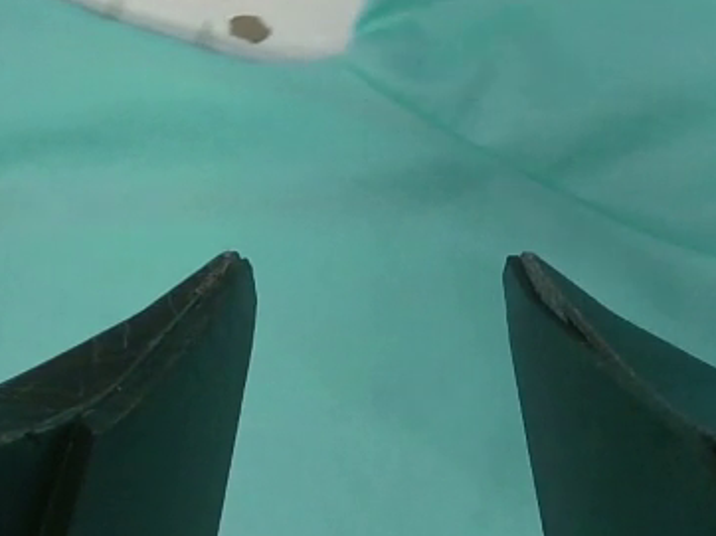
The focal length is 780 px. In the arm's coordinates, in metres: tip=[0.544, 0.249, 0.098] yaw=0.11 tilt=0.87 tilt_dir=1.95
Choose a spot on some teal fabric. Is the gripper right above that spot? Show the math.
Teal fabric: at (687, 62)
Spot straight below the gripper: (463, 222)
Offset right in the image: about 0.059 m
Offset up in the image: about 0.045 m
Image right, in the arm's axes = (cos(yaw), sin(yaw)) = (cos(0.11), sin(0.11)) = (0.994, 0.110)
Image up, in the arm's axes = (-sin(yaw), cos(yaw)) = (-0.110, 0.994)
Move = offset right * image right + offset up * image up = 0.059 * (0.994, 0.110) + 0.045 * (-0.110, 0.994) = (0.054, 0.051) m
Target = tip + move = (0.544, 0.249) + (0.054, 0.051) = (0.598, 0.300) m
Length of the move = sqrt(0.054^2 + 0.051^2) = 0.074 m
Lined up (within 0.02 m)? 0.074 >= 0.02, so no
